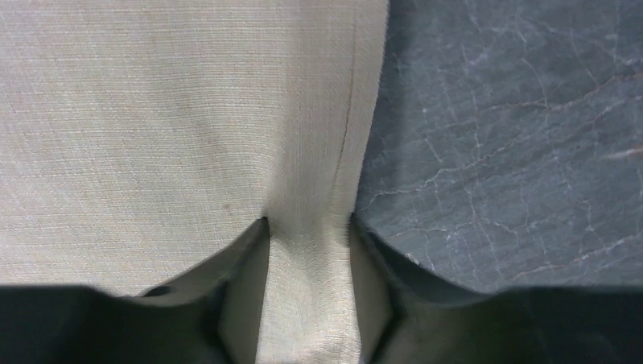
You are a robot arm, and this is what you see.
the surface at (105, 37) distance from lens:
4.5 inches
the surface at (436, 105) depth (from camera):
5.2 inches
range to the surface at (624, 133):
5.6 inches
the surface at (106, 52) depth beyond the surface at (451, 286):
1.5 inches
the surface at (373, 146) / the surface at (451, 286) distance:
2.8 inches
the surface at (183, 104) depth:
5.0 inches
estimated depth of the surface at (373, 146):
5.5 inches
